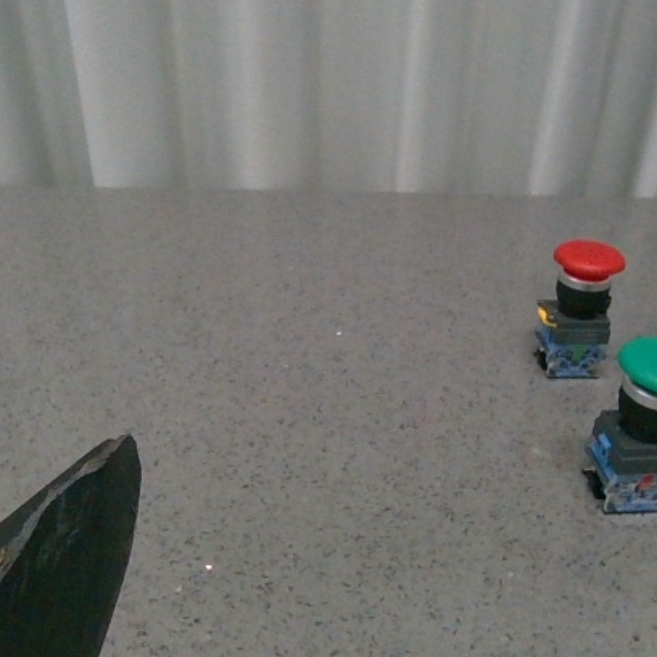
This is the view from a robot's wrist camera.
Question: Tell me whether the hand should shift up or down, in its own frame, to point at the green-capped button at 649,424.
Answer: You'd move down.

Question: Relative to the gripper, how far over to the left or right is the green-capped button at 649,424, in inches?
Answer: About 5.0in right.

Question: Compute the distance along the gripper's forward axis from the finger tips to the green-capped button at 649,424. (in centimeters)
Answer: About 13.6cm, forward only.

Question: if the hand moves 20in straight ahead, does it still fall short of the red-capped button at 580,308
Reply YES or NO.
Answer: NO

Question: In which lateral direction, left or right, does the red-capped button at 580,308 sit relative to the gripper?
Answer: I'm going with right.

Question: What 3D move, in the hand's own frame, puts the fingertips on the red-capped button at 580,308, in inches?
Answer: Move the gripper 5.2in right, 4.4in down and 9.5in forward.

